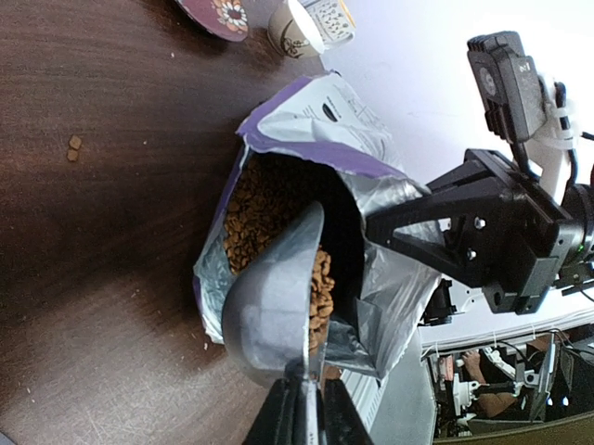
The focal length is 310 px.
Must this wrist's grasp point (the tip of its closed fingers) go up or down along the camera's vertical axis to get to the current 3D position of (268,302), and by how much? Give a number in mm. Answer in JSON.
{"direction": "up", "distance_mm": 30}

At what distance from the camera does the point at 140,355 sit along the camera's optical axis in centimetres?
16.8

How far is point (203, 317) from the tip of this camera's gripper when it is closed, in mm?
105

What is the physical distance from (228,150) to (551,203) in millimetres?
277

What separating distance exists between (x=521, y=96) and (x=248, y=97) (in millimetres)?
315

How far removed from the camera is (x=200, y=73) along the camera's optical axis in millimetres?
285

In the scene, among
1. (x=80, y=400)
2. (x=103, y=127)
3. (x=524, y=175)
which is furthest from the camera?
(x=103, y=127)

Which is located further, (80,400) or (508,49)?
(80,400)

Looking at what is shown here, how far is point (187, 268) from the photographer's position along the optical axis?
222 mm

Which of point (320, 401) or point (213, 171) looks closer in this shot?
point (320, 401)

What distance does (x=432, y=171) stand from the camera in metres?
0.714

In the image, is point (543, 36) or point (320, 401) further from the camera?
point (543, 36)

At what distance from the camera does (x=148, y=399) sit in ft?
0.529

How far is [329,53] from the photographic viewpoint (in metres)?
0.748

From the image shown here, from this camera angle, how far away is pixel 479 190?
0.146 m

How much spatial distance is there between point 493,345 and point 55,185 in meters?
0.939

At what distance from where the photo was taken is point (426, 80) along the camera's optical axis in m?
0.669

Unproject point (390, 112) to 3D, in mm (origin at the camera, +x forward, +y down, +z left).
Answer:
(724, -298, -213)

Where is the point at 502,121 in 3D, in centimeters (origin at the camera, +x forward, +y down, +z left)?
(12.7, -5.4, -9.8)

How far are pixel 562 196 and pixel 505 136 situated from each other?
0.057 m

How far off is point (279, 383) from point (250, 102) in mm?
346

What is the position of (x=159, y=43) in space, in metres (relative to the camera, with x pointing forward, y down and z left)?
(0.240, -0.181, 0.140)

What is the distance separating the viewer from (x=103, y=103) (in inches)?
7.13

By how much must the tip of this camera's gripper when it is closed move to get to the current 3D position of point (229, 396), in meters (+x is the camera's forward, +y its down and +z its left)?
(0.127, 0.078, 0.061)

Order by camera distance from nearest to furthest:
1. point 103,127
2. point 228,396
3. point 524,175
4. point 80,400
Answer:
point 80,400 → point 524,175 → point 103,127 → point 228,396

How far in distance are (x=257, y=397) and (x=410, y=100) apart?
71.7cm

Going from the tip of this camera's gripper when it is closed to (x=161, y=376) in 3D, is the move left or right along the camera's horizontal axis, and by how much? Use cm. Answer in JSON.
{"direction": "left", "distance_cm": 9.5}
